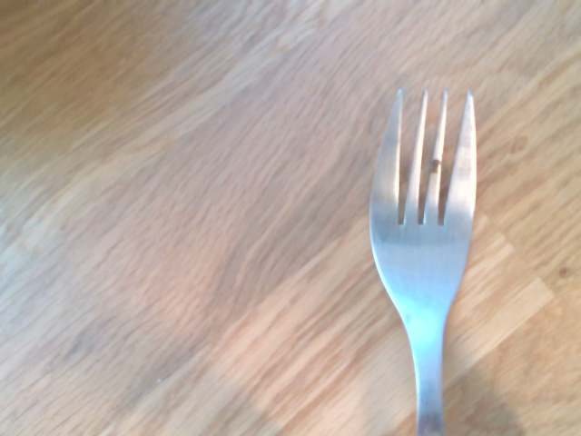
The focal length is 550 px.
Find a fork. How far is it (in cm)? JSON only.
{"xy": [422, 235], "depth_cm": 14.9}
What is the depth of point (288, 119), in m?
0.156
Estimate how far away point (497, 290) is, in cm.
15.1
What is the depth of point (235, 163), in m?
0.154
